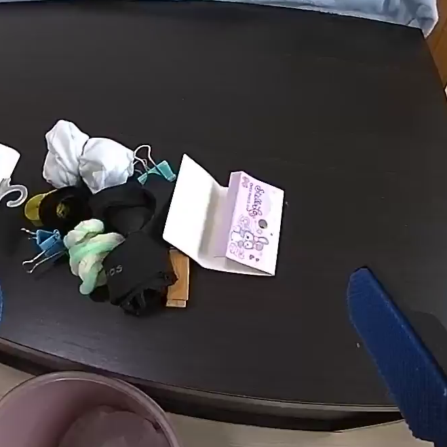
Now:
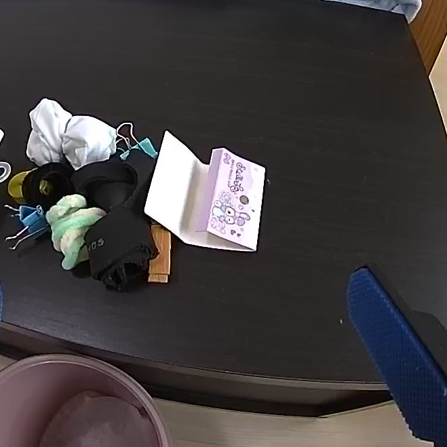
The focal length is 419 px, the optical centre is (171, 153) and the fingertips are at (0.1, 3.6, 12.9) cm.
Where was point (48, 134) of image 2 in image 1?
[65, 156]
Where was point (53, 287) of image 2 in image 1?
[70, 310]
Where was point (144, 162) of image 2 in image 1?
[162, 186]
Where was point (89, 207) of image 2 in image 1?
[108, 233]
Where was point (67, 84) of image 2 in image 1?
[83, 103]
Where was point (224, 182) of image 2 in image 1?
[242, 206]
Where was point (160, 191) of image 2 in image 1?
[178, 216]
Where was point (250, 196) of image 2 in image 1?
[269, 220]
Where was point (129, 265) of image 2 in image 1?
[148, 291]
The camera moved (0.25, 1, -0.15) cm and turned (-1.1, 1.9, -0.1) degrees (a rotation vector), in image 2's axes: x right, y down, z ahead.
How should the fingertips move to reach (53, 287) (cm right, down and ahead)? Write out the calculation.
Same point in image 1: (70, 310)
Lens distortion: too large to triangulate
Depth by eye: about 24.1 cm
Right of the camera: about -7.3 cm
Down from the camera: about 8.2 cm
Offset = (right, down, depth) - fingertips = (-7.3, 8.2, 24.1) - (0.1, 3.6, 12.9) = (-7.4, 4.6, 11.2) cm
Between the fingers? no
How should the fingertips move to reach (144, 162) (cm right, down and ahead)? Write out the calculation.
Same point in image 1: (162, 186)
Lens distortion: small
Corrected for the turn = (162, 186) rotated by (1.1, -1.9, 0.1) degrees = (148, 178)
Shift in y = 178 - 162 = 16 px
Pixels from centre = 178 - 153 = 25 px
Depth = (focal length * move down - pixels from centre * move ahead) / shift = (419 * 1 - 25 * (-0.15)) / 16 = (419 - (-3.75)) / 16 = 422.75 / 16 = 26.4 cm
Right of the camera = (x - centre x) * depth / focal length = (144 - 171) * 26.4 / 419 = -1.7 cm
Down from the camera = (y - centre y) * depth / focal length = (162 - 153) * 26.4 / 419 = 0.6 cm
Offset = (right, down, depth) - fingertips = (-1.7, 0.6, 26.4) - (0.1, 3.6, 12.9) = (-1.8, -3.0, 13.5) cm
Between the fingers? no
